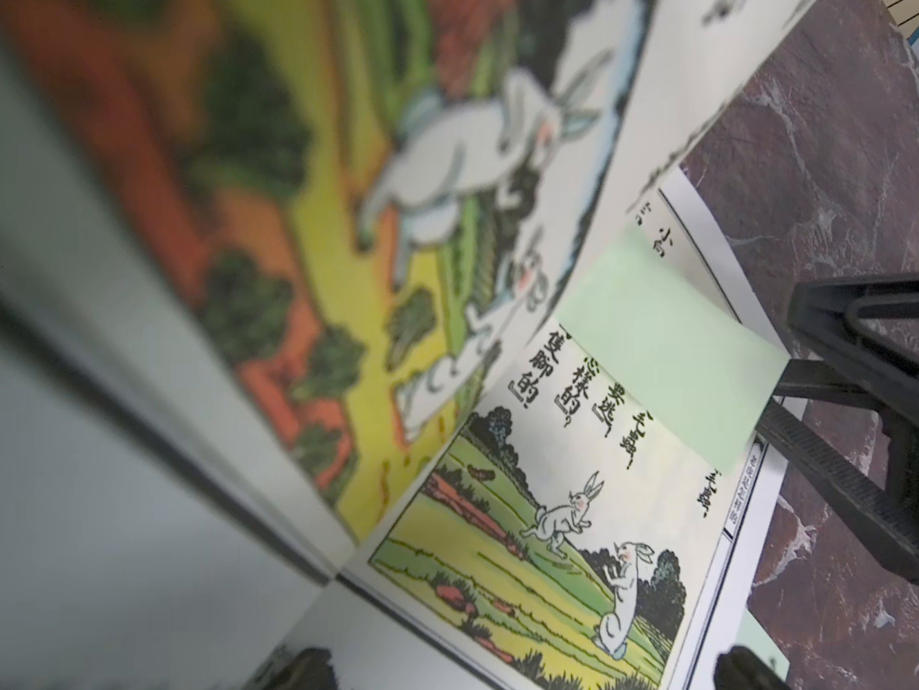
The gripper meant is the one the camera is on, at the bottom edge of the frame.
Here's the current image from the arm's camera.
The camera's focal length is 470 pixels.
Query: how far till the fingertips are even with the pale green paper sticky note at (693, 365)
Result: roughly 8.9 cm
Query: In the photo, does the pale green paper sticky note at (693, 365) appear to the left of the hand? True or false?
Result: false
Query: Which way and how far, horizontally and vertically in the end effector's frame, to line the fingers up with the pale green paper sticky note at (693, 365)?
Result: 6.0 cm right; 2.5 cm up
